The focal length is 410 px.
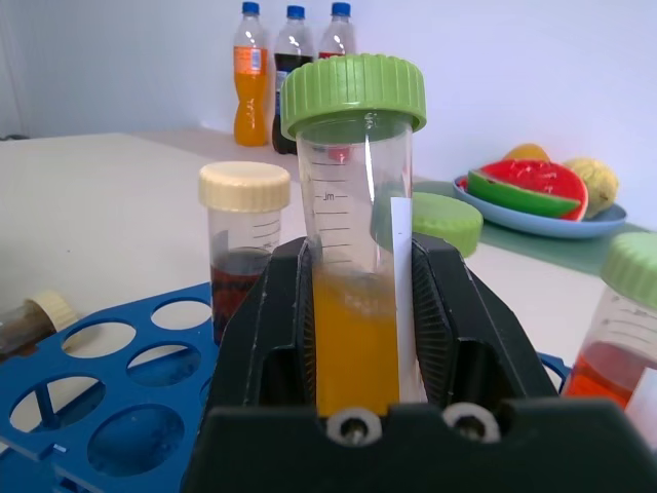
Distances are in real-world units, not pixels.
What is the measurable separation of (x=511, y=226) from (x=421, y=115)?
0.40m

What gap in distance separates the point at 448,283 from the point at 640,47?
1.931ft

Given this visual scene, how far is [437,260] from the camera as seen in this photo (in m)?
0.08

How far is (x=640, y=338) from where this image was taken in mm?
122

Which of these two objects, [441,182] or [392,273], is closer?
[392,273]

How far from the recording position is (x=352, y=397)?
0.310 feet

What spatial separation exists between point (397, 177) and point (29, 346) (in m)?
0.21

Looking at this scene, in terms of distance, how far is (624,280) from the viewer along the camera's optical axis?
12.2 cm

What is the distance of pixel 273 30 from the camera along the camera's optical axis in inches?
29.01

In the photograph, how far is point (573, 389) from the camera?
141 millimetres

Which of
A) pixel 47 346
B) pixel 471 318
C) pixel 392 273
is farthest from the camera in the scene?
pixel 47 346

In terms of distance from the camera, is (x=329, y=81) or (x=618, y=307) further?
(x=618, y=307)

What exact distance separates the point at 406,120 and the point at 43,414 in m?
0.19

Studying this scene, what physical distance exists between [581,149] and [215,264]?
56.3 centimetres

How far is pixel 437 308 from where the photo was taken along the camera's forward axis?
0.07m

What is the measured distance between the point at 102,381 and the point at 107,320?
0.04 metres

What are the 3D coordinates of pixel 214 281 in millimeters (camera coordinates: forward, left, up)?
(166, 45, -15)

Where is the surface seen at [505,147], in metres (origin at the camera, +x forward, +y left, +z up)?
(0.594, -0.268, 0.145)

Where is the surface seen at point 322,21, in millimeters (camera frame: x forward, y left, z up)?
(684, 1, 382)

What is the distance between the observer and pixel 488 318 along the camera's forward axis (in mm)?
68

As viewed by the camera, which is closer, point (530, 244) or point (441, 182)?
point (530, 244)

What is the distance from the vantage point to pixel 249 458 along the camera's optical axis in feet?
0.17

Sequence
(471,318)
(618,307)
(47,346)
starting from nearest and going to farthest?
(471,318) < (618,307) < (47,346)
